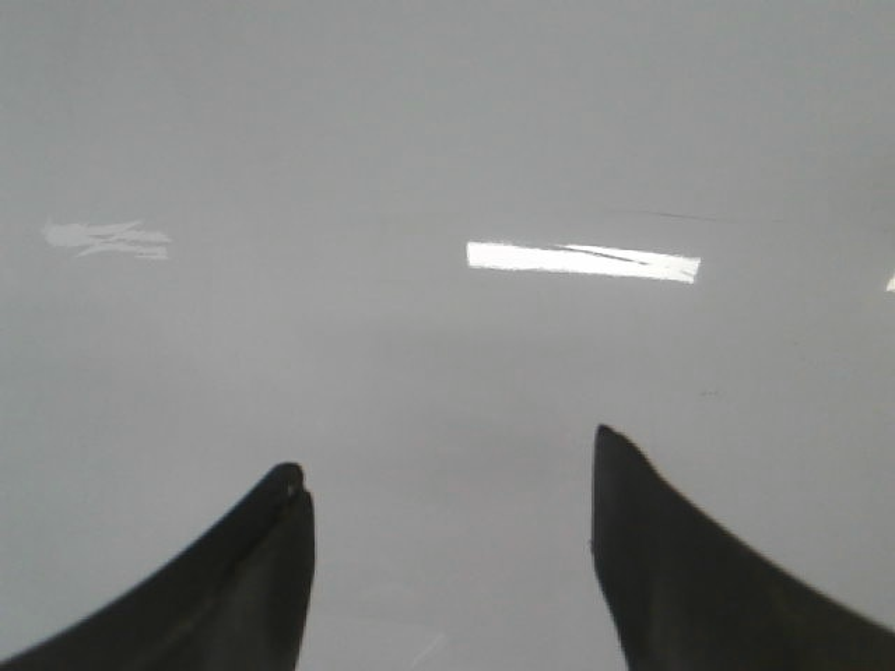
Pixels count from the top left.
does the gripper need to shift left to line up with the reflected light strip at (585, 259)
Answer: Nope.
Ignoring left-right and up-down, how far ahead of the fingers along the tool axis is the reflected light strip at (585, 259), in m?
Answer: Approx. 0.281 m.
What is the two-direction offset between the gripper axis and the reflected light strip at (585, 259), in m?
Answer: 0.076 m to the right; 0.034 m down.
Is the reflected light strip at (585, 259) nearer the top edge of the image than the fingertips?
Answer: Yep.
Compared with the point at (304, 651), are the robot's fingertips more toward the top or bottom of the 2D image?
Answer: Top.
